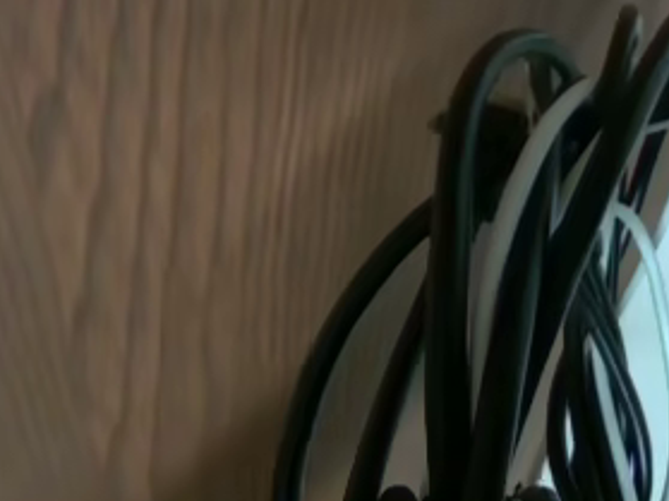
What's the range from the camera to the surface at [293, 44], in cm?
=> 28.2 centimeters
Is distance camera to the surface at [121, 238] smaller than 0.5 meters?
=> Yes
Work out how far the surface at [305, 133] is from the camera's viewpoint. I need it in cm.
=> 31.1 centimeters
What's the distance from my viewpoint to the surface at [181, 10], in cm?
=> 25.6 centimeters
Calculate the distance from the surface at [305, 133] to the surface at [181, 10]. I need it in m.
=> 0.072 meters
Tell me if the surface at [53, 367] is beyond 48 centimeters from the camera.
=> No
